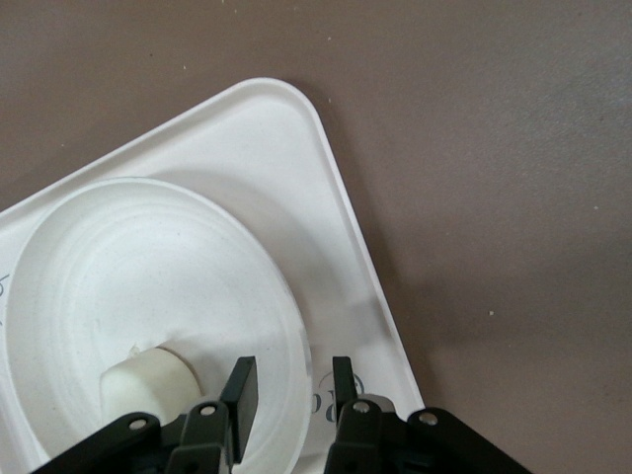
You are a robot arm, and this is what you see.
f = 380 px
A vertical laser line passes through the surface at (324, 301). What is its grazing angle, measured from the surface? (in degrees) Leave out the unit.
90
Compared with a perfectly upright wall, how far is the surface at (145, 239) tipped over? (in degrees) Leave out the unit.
62
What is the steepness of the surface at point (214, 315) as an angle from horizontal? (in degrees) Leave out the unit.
1
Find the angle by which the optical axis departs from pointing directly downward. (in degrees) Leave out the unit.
17
